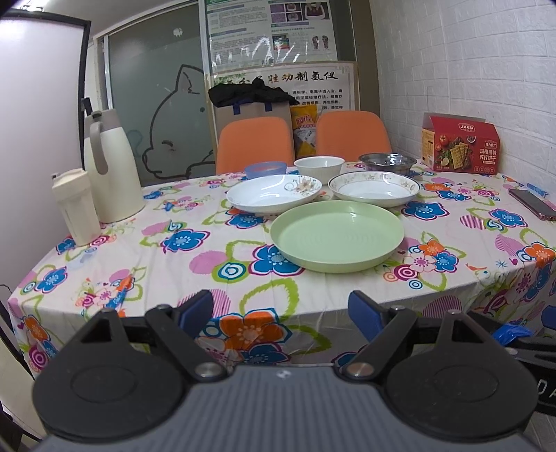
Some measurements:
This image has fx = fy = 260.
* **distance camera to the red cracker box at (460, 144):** 56.8 cm
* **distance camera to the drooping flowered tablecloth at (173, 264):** 32.7 cm
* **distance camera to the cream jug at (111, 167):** 45.5 cm
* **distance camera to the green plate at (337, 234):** 36.1 cm
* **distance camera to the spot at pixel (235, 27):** 123.0 cm
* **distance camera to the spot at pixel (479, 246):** 28.7 cm
